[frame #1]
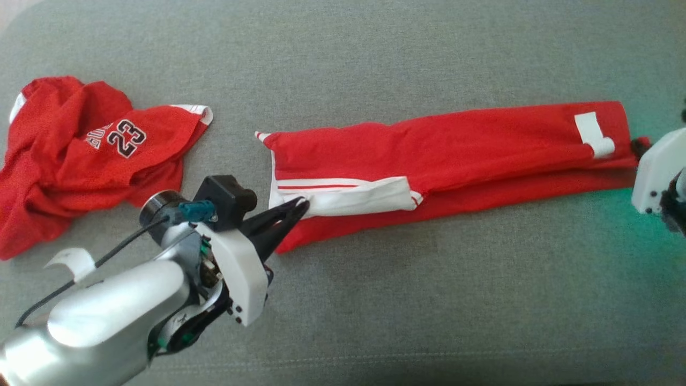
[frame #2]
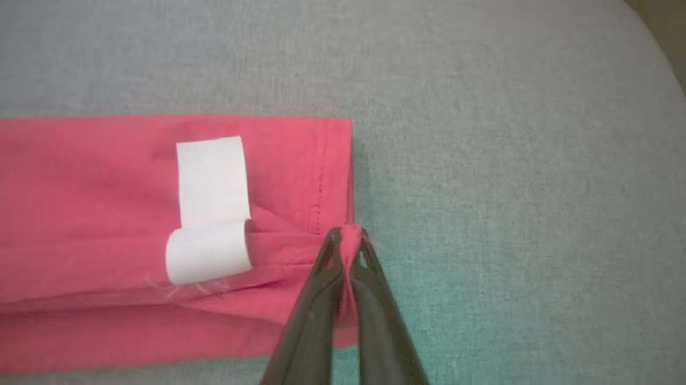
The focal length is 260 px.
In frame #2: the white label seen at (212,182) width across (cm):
2.6
